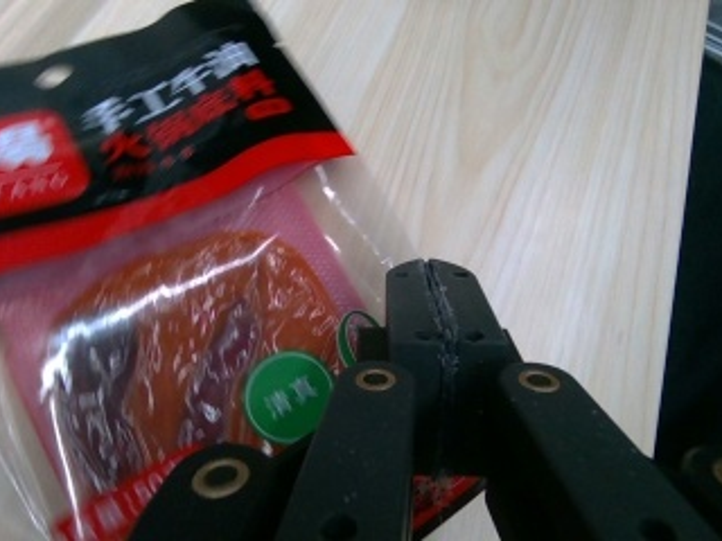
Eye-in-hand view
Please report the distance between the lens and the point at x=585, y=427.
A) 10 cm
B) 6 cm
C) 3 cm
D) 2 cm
B
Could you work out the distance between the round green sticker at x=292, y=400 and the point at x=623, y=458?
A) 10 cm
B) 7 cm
B
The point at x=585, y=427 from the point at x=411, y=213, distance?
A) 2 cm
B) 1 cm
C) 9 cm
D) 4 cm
C
